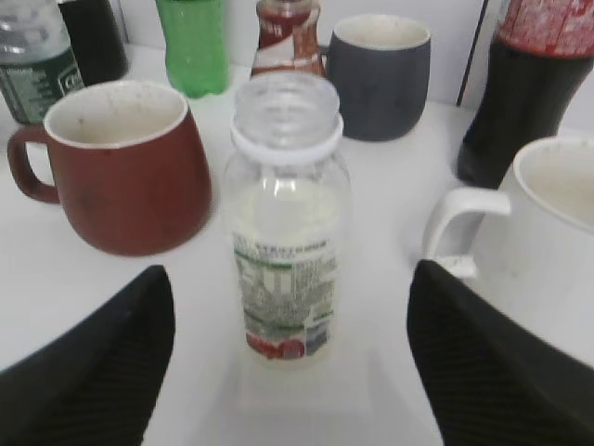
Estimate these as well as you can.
### Say the depth of pixel (356, 160). No need to be exact. Reply in plain English.
The camera is 0.36 metres from pixel (356, 160).

### What's the z-distance of pixel (187, 130) from the camera? No need to be exact. Reply in plain English.
Somewhere near 0.26 metres.

### What's the distance from my viewpoint to the bottle near (288, 297)? No need to be exact. Reply in plain English.
Around 0.18 metres.

### Depth reading at pixel (342, 99)? No need to be exact. Reply in plain English.
That's 0.36 metres.

### How far is pixel (380, 127) beyond pixel (240, 286) as seen from the camera? No need to be exact. Reply in plain English.
0.18 metres.

### Does pixel (89, 306) lie farther from the camera than pixel (206, 170)? True or false?
false

### Find the real distance, not the image one, between pixel (380, 127) and the bottle near (288, 297). No need to be exact. Reply in plain English.
Approximately 0.22 metres.

